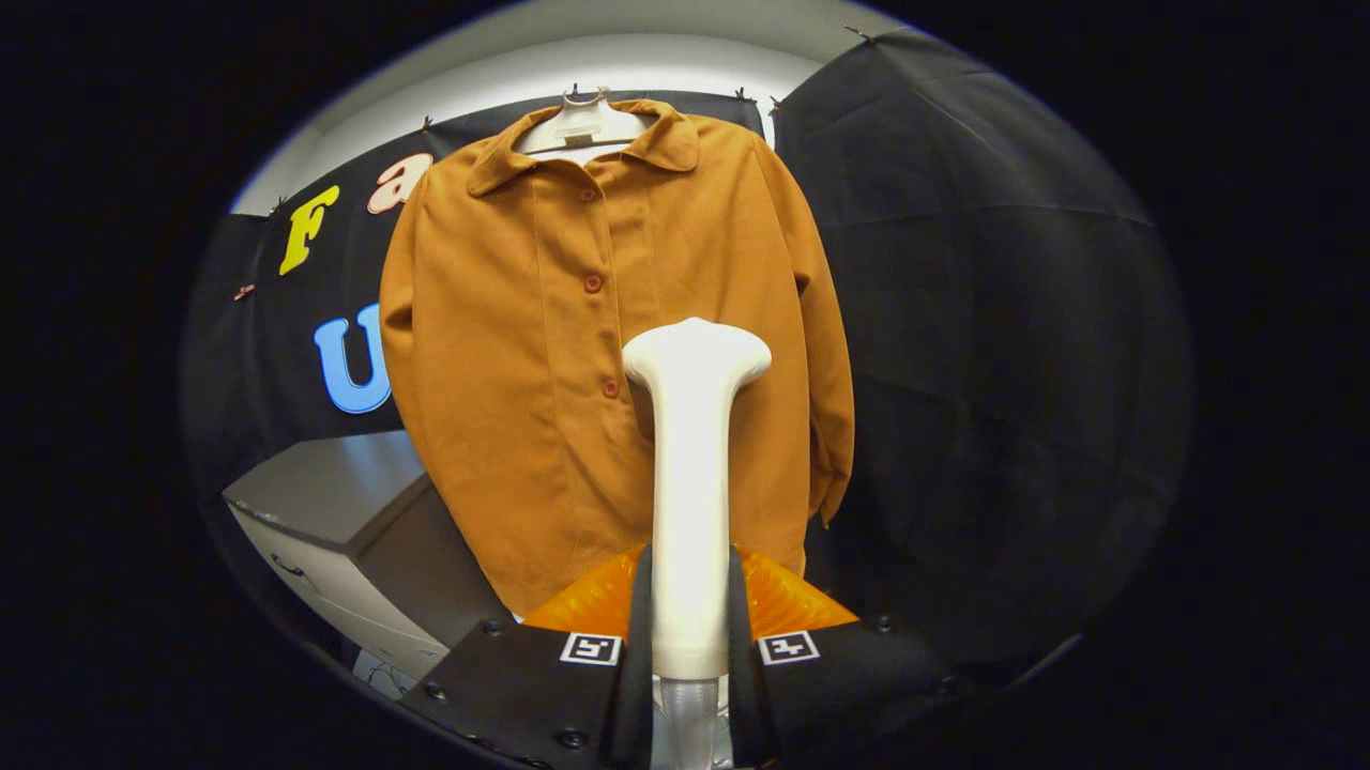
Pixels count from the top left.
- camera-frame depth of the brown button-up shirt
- 27.2 cm.
